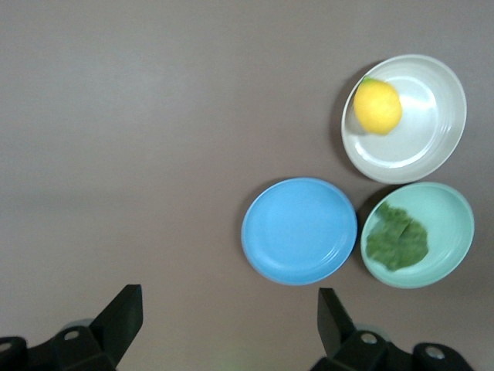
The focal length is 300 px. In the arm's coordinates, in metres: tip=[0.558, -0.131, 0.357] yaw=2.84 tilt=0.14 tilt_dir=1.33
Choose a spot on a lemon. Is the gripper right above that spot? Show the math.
Lemon: at (378, 108)
Where the gripper would land: (241, 177)
Gap right in the picture ≈ 0.200 m
Gap up in the picture ≈ 0.109 m
Picture right, in the arm's axes = (cos(yaw), sin(yaw)) = (cos(2.84), sin(2.84)) = (-0.955, 0.297)
Picture up, in the arm's axes = (-sin(yaw), cos(yaw)) = (-0.297, -0.955)
Move = gap right * picture right + gap up * picture up = 0.200 * (-0.955, 0.297) + 0.109 * (-0.297, -0.955) = (-0.223, -0.045) m
Target = tip + move = (0.558, -0.131) + (-0.223, -0.045) = (0.335, -0.176) m
Length of the move = sqrt((-0.223)^2 + (-0.045)^2) = 0.227 m
Lined up (within 0.02 m)? 0.227 >= 0.02, so no
